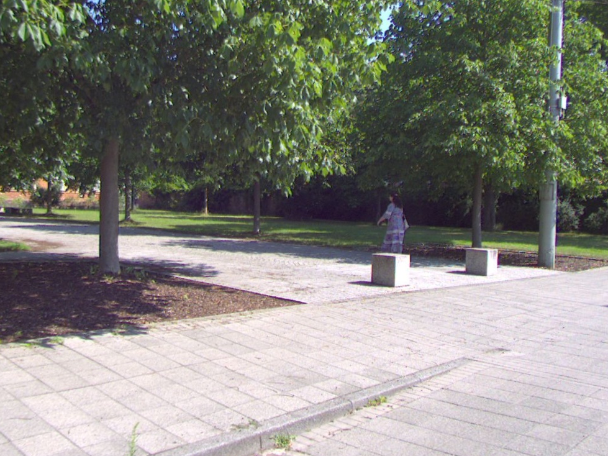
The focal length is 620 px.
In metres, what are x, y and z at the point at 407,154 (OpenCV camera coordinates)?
(2.55, -1.79, 16.14)

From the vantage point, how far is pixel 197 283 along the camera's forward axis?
9024 millimetres

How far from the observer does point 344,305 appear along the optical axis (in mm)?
8128

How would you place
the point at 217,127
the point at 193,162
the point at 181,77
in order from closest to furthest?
the point at 181,77 → the point at 217,127 → the point at 193,162

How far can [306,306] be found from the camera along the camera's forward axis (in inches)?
312

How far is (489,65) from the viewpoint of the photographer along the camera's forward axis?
15.0 meters

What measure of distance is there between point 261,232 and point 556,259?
9616 millimetres

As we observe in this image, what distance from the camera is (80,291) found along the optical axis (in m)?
7.42

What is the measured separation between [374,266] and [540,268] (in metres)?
6.32

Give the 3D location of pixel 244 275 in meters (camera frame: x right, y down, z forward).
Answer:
(-1.00, 0.76, 10.28)

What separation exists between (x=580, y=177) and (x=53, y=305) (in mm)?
14935

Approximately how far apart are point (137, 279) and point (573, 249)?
14.7m

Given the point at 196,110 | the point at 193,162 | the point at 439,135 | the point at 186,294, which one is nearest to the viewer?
the point at 196,110

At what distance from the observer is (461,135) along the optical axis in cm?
1366

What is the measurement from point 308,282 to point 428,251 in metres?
8.41

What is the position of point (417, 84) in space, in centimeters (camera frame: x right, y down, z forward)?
(320, -403, 1855)

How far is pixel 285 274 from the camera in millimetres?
10617

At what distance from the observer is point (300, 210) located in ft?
137

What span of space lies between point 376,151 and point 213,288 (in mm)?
8817

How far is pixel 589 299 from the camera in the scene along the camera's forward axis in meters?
10.2

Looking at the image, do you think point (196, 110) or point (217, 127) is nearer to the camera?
point (196, 110)

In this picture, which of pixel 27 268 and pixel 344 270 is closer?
pixel 27 268

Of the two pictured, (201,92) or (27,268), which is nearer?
(201,92)
